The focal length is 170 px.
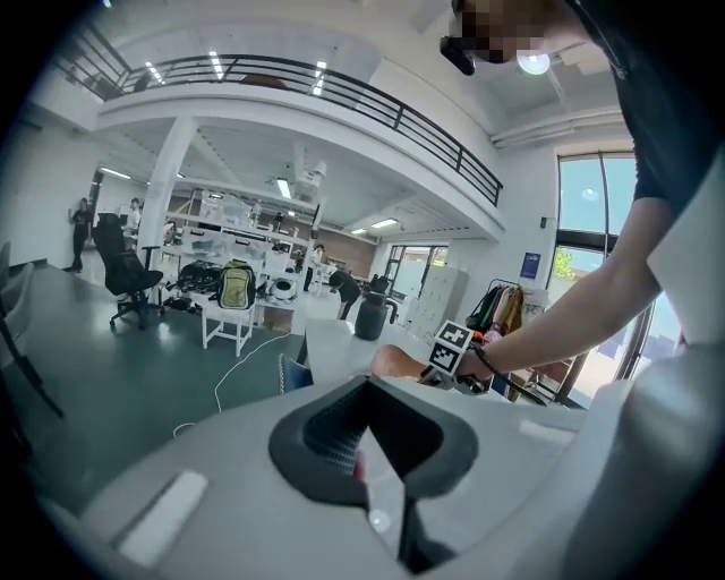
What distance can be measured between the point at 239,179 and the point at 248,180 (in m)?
0.29

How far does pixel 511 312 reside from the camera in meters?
2.10

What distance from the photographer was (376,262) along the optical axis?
6204mm

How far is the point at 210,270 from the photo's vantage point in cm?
161.9

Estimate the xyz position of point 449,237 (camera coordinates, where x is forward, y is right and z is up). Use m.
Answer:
(4.064, 2.198, 1.435)

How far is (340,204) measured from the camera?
433.7 cm

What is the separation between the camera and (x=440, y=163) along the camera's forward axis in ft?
6.31

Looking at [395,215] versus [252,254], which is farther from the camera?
[395,215]

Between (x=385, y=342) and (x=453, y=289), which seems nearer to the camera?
(x=385, y=342)

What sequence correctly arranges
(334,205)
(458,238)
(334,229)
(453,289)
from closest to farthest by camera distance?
1. (453,289)
2. (458,238)
3. (334,205)
4. (334,229)

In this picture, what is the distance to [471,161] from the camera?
239.5 centimetres

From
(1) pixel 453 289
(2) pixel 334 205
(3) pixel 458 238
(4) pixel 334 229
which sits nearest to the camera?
(1) pixel 453 289

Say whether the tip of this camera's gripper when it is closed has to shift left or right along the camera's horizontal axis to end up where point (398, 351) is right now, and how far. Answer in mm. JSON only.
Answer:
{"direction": "right", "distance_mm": 109}

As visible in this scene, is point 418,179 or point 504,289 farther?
point 504,289

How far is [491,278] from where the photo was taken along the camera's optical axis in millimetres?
2937

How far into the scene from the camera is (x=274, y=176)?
10.449 feet

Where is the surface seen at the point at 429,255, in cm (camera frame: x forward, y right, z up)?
(497.0, 199.9, 113.4)

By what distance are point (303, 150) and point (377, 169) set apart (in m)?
1.21

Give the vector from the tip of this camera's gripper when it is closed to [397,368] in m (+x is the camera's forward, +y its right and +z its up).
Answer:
(0.435, 0.102, -0.204)

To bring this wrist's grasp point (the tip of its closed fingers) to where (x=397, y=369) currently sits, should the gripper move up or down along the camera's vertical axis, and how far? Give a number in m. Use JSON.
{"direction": "down", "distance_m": 0.208}

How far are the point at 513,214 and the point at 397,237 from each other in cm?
365.1

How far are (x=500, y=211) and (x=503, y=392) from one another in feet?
12.52

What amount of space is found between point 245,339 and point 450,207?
3.26m

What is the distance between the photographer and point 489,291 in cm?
258.9

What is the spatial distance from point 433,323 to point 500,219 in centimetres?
253.1

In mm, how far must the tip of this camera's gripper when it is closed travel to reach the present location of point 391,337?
836

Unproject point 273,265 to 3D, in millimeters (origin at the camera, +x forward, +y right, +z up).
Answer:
(1816, -1037, 309)
